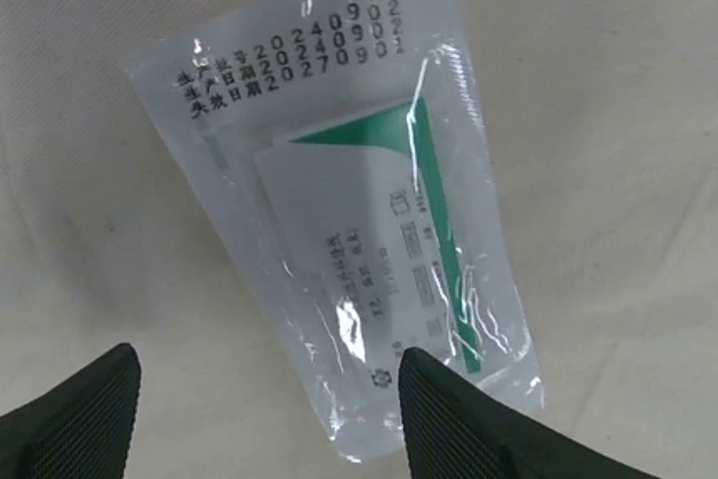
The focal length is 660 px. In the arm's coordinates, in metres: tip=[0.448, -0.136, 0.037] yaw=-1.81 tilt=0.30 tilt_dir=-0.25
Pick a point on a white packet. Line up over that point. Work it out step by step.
White packet: pixel (315, 111)
Spot straight below the gripper: (267, 319)
Gap right in the picture ~ 0.009 m
Gap up in the picture ~ 0.053 m
Picture right, in the arm's axes = (cos(yaw), sin(yaw)) = (cos(-1.81), sin(-1.81)) = (-0.237, -0.972)
Picture up, in the arm's axes = (-sin(yaw), cos(yaw)) = (0.972, -0.237)
Move = gap right * picture right + gap up * picture up = 0.009 * (-0.237, -0.972) + 0.053 * (0.972, -0.237) = (0.049, -0.021) m
Goal = tip + move = (0.448, -0.136) + (0.049, -0.021) = (0.497, -0.157) m
Distance to move = sqrt(0.049**2 + (-0.021)**2) = 0.053 m
Lined up before the move (within 0.02 m)? 0.053 >= 0.02, so no
